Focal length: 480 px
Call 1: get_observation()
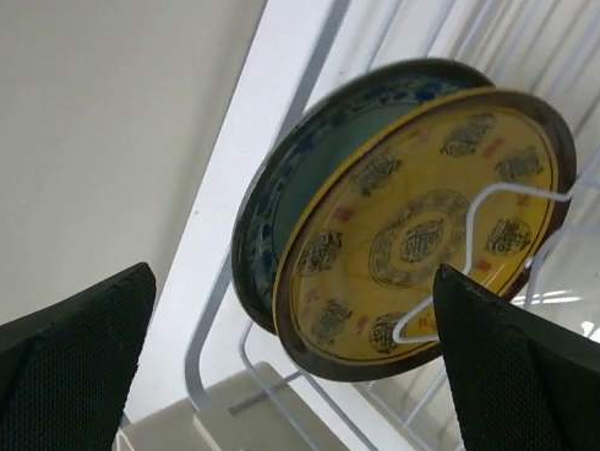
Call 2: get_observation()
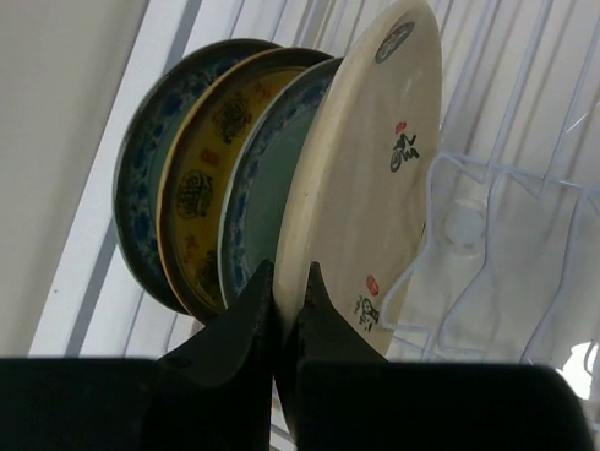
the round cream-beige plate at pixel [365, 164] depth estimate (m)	0.175
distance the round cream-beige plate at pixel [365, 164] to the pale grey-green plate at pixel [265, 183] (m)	0.044
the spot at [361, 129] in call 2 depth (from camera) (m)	0.165
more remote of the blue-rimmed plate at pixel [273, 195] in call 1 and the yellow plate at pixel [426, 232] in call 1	yellow plate
